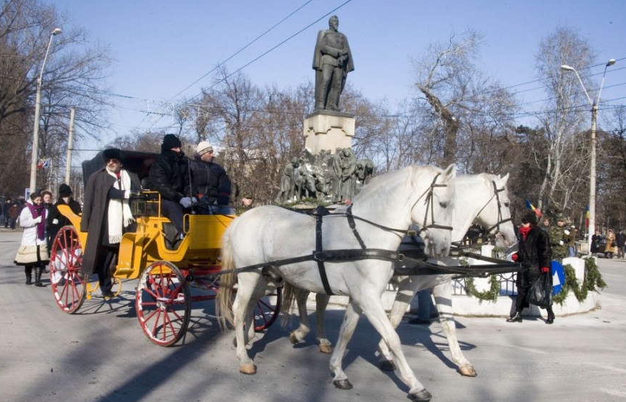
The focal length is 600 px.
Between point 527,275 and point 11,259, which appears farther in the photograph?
point 11,259

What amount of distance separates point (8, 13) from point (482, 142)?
2573 cm

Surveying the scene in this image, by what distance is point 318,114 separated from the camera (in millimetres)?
15356

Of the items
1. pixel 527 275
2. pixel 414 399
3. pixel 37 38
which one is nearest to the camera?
pixel 414 399

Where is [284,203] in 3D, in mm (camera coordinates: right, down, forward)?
(-700, 69, 14511)

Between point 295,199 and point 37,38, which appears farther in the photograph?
point 37,38

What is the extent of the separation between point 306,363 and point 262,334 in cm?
166

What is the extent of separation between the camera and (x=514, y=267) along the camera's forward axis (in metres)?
6.69

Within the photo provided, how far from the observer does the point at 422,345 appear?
25.7ft

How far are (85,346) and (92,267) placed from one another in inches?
52.7

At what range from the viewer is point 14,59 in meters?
32.7

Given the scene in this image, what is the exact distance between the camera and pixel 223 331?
8.30 m

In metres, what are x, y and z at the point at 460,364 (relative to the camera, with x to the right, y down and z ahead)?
(1.57, 1.75, 6.34)

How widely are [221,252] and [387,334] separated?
2687 millimetres

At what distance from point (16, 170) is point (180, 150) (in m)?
47.3

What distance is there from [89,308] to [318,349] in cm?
415

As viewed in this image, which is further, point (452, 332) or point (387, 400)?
point (452, 332)

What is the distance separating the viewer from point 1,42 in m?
32.0

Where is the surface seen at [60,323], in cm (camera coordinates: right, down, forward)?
(-351, 170, 830)

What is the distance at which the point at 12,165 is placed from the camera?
156 feet

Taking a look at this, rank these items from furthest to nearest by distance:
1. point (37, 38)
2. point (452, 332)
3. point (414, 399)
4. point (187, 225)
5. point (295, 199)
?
point (37, 38) → point (295, 199) → point (187, 225) → point (452, 332) → point (414, 399)

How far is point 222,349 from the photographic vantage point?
7258 mm

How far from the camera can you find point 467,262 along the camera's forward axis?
9386 millimetres
